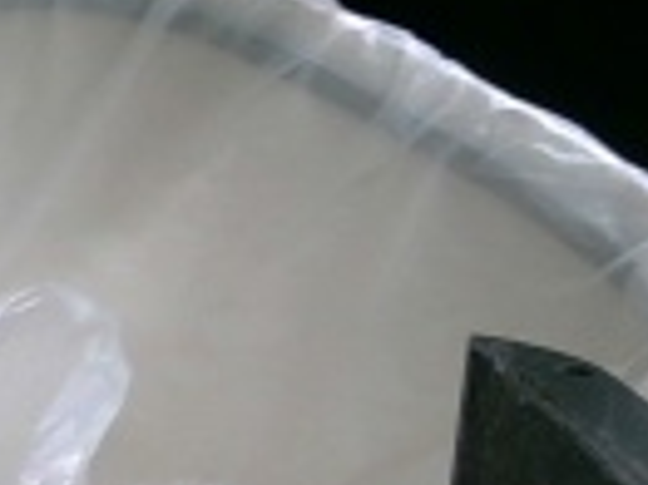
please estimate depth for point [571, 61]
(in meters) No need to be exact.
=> 1.25
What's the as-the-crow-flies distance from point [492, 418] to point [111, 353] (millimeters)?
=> 188
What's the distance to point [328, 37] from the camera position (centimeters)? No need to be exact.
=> 26
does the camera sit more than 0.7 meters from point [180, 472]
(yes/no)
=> no
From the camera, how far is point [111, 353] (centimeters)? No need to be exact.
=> 28
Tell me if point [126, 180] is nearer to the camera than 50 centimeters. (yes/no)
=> yes
